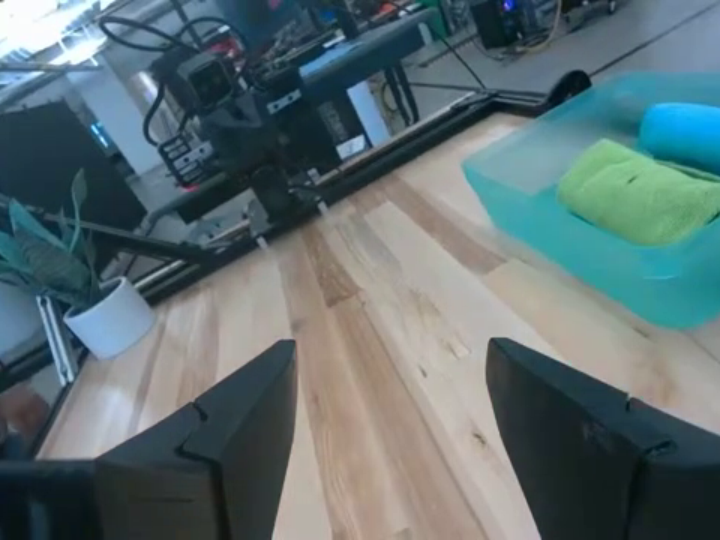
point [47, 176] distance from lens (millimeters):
2303
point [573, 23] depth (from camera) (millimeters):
4317
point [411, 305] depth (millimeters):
433
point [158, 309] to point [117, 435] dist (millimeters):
284
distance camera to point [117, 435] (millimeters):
474
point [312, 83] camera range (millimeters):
1077
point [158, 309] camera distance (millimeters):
730
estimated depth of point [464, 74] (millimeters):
4295
